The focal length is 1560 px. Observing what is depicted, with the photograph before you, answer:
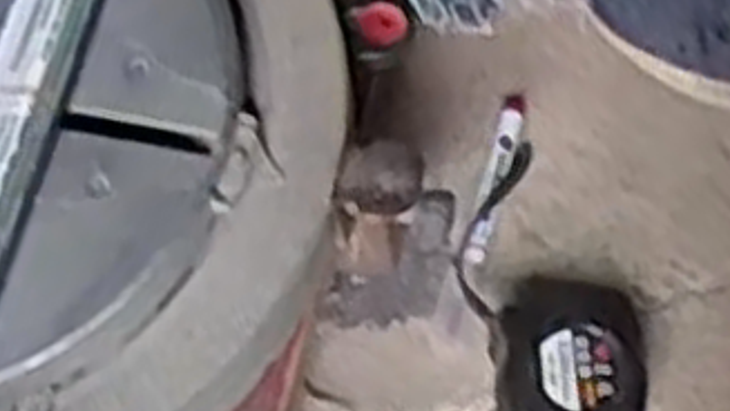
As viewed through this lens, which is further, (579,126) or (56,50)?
(579,126)

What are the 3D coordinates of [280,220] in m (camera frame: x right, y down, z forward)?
(-0.035, 0.006, 0.646)

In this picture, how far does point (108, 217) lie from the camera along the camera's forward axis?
62.5cm

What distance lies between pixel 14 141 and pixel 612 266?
28.6 centimetres

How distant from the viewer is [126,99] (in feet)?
2.143

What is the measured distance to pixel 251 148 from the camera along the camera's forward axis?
2.119 ft

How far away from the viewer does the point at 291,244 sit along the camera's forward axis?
64.0cm

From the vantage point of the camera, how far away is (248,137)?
2.117ft

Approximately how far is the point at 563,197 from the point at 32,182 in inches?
10.19

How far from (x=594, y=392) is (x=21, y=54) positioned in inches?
10.86

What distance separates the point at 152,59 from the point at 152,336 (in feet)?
0.389

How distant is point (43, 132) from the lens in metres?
0.619

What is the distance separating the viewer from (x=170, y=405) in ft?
2.004

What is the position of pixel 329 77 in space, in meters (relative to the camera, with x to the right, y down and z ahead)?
(-0.015, -0.056, 0.680)

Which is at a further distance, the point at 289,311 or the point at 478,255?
the point at 478,255

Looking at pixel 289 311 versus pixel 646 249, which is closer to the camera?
pixel 289 311

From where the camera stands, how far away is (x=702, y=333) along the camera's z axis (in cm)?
71.8

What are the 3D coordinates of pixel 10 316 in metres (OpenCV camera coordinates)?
(-0.137, 0.043, 0.607)

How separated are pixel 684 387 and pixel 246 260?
0.215m

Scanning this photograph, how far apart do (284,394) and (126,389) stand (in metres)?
0.083

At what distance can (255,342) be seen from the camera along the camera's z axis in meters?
0.624
